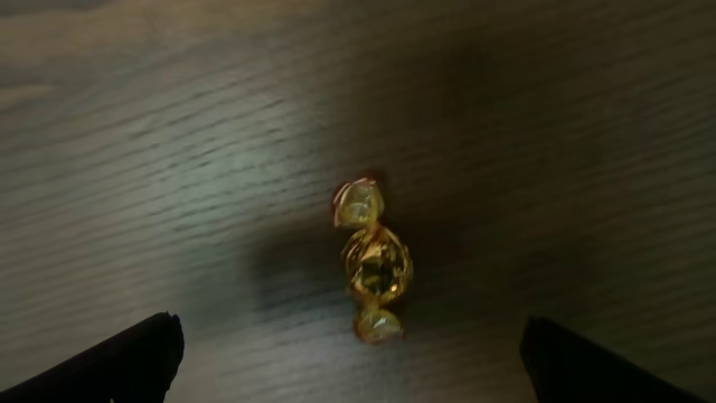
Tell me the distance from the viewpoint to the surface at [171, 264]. 0.123 meters.
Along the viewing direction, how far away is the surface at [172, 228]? 0.121 meters.
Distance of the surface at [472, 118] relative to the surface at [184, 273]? 0.109 meters.
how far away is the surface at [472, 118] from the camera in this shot 0.119 meters.
